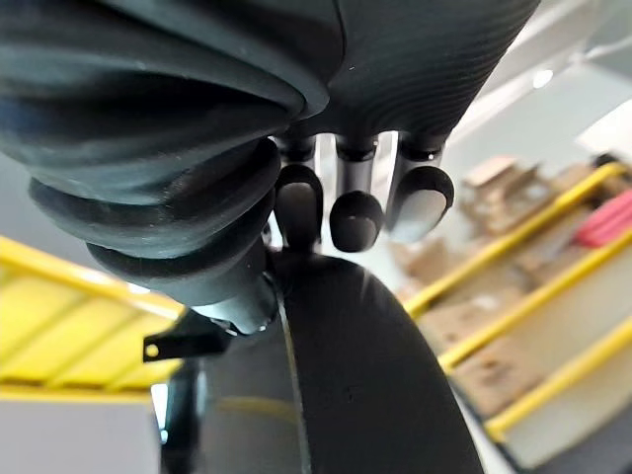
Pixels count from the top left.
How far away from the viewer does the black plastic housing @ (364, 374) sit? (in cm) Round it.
7 cm
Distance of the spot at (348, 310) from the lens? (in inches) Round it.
3 in
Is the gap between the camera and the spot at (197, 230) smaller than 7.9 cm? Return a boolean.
True
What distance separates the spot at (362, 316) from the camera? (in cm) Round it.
9 cm
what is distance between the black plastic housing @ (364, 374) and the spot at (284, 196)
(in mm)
63 mm
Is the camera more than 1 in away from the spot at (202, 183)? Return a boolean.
True
